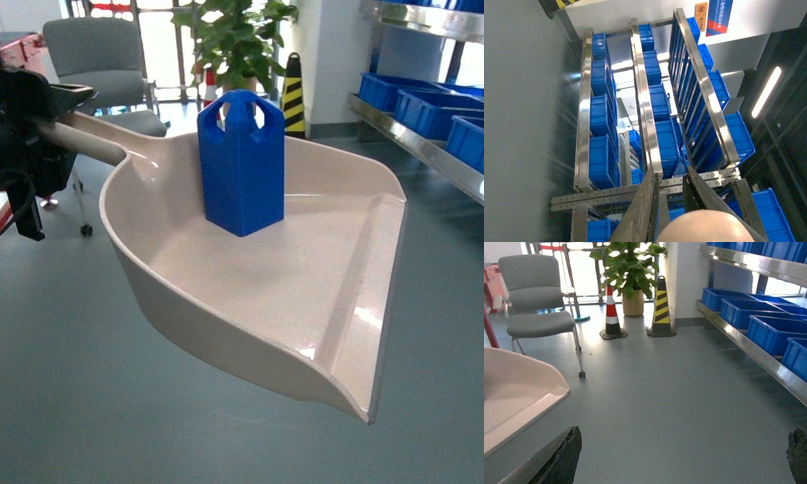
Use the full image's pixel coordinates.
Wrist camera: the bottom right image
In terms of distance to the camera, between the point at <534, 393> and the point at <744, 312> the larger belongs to the point at <744, 312>.
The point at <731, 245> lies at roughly 2.12 m from the camera.
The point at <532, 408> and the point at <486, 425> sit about 0.05 m from each other.
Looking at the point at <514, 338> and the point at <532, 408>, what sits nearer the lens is the point at <532, 408>.
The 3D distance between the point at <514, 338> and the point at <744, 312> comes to 1.82 m.
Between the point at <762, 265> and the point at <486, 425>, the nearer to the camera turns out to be the point at <486, 425>.
